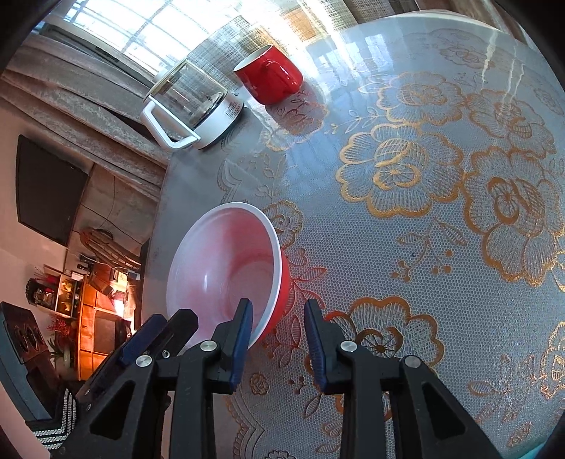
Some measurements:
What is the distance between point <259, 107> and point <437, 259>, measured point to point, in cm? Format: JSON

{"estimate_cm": 36.0}

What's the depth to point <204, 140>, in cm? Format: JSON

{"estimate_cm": 34.3}

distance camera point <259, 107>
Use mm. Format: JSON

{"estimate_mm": 327}

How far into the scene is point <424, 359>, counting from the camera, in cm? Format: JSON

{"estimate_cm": 9.5}

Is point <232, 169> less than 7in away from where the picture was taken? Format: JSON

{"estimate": false}

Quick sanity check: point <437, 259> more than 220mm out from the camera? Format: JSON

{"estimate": false}

